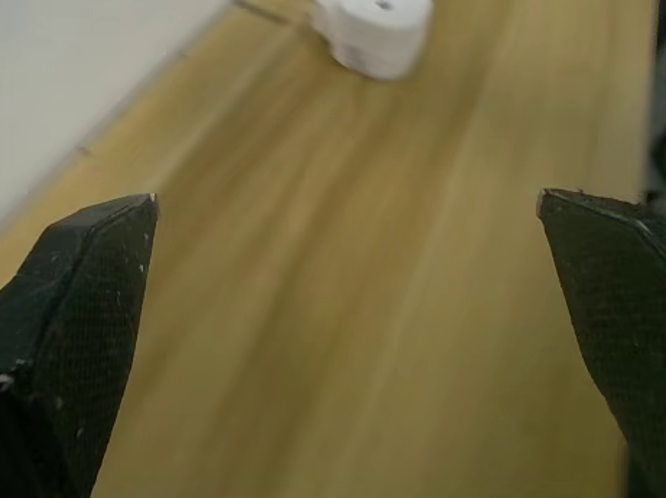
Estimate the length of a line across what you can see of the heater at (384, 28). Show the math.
Actual size ~ 8.3 cm
Opposite edges: (314, 5), (425, 42)
Size in the image = sqrt((425 - 314)**2 + (42 - 5)**2) = 117 px
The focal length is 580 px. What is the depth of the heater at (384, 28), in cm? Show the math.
Distance from the camera = focal length * actual size / size in the image = 580 * 8.3 / 117 = 41.1 cm
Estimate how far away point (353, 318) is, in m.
0.29
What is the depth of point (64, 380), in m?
0.07
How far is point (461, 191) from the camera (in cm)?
34.1
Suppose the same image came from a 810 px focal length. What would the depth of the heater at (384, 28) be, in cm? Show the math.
Distance from the camera = focal length * actual size / size in the image = 810 * 8.3 / 117 = 57.5 cm
